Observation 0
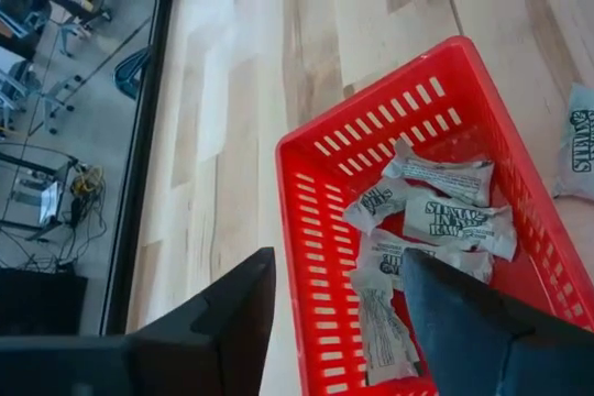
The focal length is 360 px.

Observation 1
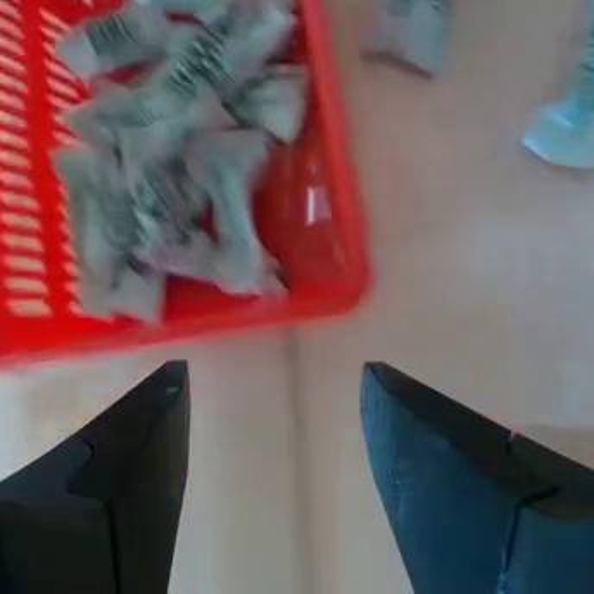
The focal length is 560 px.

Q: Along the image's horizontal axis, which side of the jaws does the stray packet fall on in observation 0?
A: right
